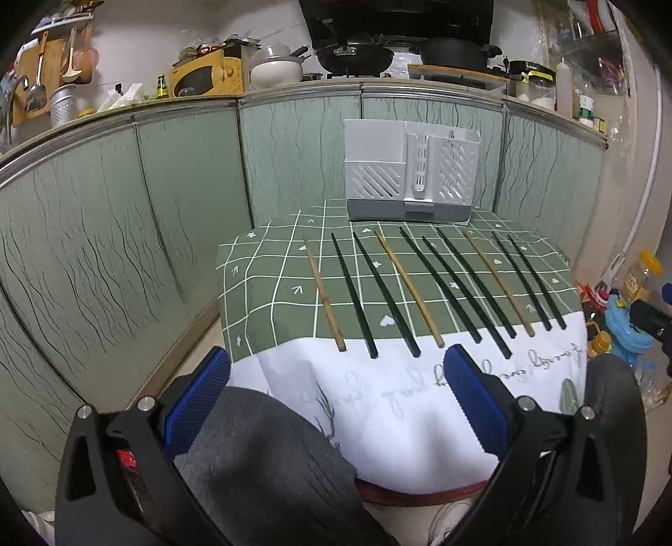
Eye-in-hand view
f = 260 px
The white holder at (409, 181) — depth? Give it in m. Number only. 0.417
Which has the larger depth value, the surface at (172, 250) or the tablecloth at (269, 294)? surface at (172, 250)
Tell me the distance between the camera and the surface at (234, 153). Give it in m. Number only. 0.819
Quick one: the surface at (308, 341) or the surface at (459, 266), which is farther out from the camera? surface at (459, 266)
